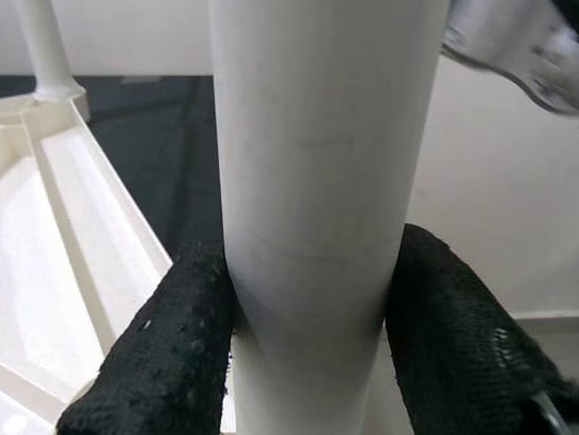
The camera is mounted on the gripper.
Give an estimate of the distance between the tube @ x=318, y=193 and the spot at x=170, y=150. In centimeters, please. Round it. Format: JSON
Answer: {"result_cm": 43}
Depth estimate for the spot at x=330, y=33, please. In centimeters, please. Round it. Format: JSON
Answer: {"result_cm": 5}
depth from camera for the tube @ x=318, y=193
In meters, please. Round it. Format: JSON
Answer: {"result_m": 0.06}
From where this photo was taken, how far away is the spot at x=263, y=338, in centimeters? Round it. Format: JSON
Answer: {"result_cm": 8}
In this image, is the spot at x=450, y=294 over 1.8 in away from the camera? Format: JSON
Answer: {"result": true}
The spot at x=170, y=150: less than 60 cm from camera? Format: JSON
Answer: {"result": true}
